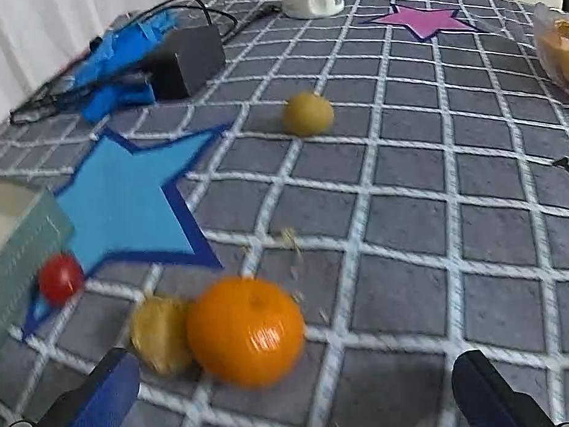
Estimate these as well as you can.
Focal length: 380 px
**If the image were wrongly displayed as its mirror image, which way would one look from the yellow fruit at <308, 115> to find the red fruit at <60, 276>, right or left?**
right

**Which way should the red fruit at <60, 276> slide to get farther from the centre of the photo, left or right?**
left

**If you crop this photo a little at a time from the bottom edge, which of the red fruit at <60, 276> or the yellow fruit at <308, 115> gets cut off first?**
the red fruit

